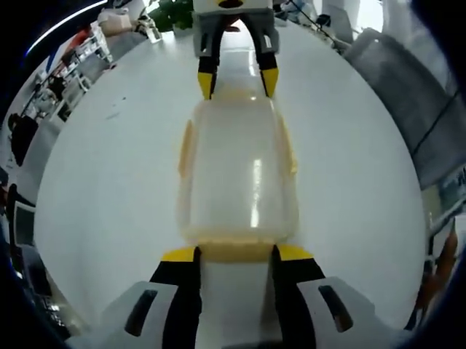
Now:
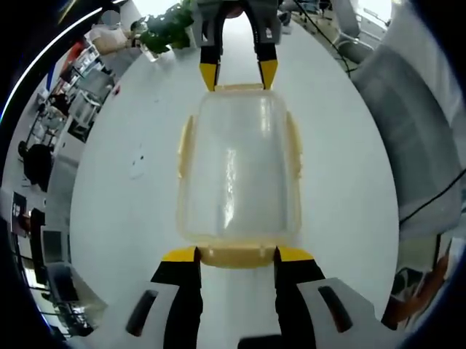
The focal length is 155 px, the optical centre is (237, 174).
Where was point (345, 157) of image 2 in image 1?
[344, 93]
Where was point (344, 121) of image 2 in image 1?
[337, 73]
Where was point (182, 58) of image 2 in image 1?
[182, 40]
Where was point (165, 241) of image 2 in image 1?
[119, 171]
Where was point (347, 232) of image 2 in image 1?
[369, 158]
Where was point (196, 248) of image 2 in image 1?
on the gripper
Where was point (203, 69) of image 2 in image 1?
moved
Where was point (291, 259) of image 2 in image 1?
on the gripper
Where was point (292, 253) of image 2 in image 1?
on the gripper
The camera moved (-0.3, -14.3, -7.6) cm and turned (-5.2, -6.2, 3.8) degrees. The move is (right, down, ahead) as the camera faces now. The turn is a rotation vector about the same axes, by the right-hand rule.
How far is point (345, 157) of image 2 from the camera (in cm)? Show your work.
Same point in image 1: (344, 93)
Lens distortion: too large to triangulate
Depth ≈ 23.9 cm
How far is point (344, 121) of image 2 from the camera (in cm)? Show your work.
Same point in image 1: (337, 73)
Lens distortion: too large to triangulate
Depth ≈ 26.1 cm
